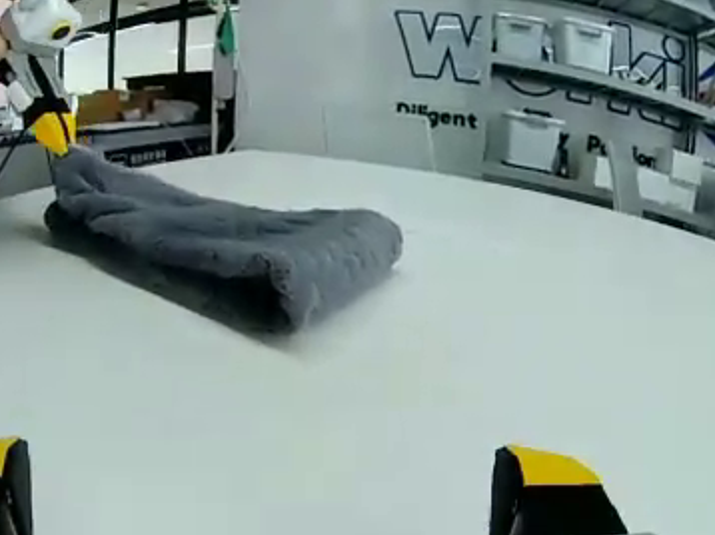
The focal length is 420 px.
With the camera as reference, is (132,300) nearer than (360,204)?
Yes

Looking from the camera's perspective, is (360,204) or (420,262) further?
(360,204)

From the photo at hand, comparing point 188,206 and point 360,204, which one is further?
point 360,204

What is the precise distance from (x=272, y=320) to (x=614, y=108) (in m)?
2.68

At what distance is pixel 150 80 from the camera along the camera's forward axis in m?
3.19

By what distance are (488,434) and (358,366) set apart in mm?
89

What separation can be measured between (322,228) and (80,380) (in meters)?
0.22

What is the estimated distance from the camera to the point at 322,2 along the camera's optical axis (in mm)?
2285

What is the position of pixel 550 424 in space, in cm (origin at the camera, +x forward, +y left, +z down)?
(21.0, -11.3, 8.7)

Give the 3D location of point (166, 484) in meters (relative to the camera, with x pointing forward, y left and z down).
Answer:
(0.145, 0.074, 0.092)

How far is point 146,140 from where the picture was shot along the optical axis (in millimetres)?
2147

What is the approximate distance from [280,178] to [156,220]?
0.48 metres

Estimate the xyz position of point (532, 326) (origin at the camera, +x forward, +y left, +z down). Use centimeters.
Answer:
(31.9, -14.3, 4.7)

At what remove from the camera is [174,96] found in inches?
113.90

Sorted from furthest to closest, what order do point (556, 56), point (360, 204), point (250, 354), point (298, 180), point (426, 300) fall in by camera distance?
point (556, 56) > point (298, 180) > point (360, 204) > point (426, 300) > point (250, 354)

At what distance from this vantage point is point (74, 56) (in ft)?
12.01

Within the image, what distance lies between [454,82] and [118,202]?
2363 millimetres

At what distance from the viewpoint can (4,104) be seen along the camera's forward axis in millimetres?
444

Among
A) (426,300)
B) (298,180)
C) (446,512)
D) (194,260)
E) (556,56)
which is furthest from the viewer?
(556,56)

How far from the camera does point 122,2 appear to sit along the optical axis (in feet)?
10.73

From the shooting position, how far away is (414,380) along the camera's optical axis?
242 mm

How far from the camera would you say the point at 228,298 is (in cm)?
30.5

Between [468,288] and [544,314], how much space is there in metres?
0.08
